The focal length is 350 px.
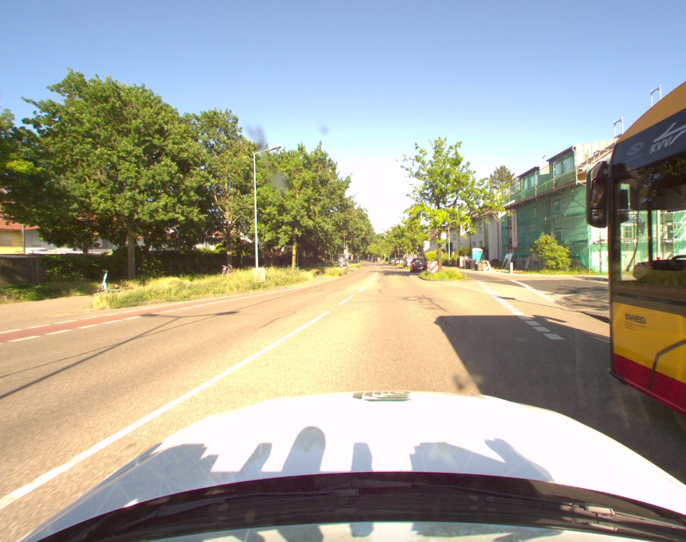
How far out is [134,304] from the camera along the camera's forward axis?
51.3 feet

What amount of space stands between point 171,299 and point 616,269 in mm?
17049

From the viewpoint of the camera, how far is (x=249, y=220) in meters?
32.2

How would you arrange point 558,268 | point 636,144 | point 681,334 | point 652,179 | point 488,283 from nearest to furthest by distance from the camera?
point 681,334
point 652,179
point 636,144
point 488,283
point 558,268

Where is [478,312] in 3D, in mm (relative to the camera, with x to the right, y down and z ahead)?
(3740, 1126, 9336)

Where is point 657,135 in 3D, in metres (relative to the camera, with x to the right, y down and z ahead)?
(2.73, -1.16, 2.76)

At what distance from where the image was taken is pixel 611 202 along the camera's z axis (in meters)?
3.42

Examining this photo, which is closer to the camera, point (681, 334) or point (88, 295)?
point (681, 334)

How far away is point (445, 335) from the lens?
6821 millimetres

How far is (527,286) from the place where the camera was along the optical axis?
1489 cm

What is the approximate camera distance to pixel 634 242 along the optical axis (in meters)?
3.25

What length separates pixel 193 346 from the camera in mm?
6975

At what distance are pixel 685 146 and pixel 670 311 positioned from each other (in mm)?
1311

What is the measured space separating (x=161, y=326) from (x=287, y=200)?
18.4m

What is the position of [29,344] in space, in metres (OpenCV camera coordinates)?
(-6.62, 1.53, 8.30)

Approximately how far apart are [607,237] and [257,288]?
19120 mm

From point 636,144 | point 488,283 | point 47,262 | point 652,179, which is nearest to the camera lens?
point 652,179

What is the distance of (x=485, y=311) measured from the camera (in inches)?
376

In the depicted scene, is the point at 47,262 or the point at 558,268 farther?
the point at 558,268

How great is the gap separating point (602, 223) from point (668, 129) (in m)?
1.07

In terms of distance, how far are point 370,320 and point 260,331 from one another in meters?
2.61

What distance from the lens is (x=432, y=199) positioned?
2513cm

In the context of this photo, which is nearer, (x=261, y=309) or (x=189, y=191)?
(x=261, y=309)
